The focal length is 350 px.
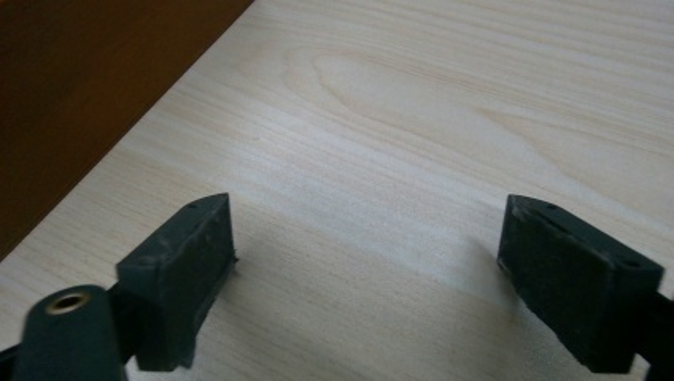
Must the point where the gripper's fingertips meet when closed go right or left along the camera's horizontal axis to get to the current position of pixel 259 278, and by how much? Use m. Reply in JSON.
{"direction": "left", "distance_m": 0.031}

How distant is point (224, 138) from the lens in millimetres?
125

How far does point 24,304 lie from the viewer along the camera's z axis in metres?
0.097

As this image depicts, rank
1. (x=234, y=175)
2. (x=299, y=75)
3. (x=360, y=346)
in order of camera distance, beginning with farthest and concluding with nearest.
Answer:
(x=299, y=75)
(x=234, y=175)
(x=360, y=346)

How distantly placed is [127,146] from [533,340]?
14.2 cm

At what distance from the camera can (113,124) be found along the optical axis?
0.120 metres

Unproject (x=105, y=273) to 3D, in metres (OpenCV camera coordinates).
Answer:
(-0.068, 0.025, 0.101)

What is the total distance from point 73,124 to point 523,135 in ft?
0.494

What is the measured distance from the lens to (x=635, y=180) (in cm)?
11.4

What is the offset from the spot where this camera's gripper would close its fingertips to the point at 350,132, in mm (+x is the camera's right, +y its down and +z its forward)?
(-4, -28, 13)

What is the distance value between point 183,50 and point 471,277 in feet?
0.437

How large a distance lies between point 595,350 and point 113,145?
0.147 meters

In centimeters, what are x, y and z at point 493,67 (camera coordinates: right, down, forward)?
(6.5, -5.1, 14.2)

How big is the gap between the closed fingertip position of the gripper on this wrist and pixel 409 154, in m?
0.027

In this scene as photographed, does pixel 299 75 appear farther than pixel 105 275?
Yes

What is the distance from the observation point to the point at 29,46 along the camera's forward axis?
0.088 m

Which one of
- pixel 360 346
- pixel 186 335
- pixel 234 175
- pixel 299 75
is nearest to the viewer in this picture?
pixel 186 335

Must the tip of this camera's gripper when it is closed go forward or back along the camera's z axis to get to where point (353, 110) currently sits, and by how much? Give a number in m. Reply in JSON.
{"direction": "forward", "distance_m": 0.019}

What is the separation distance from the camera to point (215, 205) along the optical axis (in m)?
0.081

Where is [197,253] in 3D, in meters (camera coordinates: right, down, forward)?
(-0.028, 0.013, 0.070)

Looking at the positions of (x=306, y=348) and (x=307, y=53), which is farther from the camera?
(x=307, y=53)

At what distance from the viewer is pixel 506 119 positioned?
0.128 m

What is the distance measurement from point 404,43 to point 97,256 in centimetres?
14.0

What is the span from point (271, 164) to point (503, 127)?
0.279 ft

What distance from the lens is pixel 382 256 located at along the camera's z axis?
103 millimetres

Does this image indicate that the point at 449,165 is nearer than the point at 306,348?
No

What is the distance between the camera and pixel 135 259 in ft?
0.194
